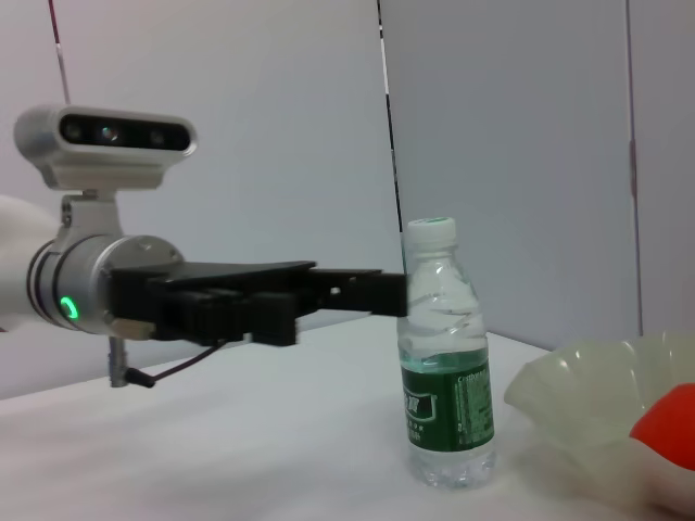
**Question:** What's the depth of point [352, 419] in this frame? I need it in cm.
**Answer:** about 57.6 cm

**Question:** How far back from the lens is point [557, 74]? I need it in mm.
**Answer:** about 622 mm

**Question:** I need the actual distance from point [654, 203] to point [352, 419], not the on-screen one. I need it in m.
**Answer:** about 0.314 m

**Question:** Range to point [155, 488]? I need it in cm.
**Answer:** about 48.8 cm

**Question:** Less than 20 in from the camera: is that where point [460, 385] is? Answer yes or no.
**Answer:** yes

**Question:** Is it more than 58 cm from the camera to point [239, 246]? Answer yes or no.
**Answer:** yes

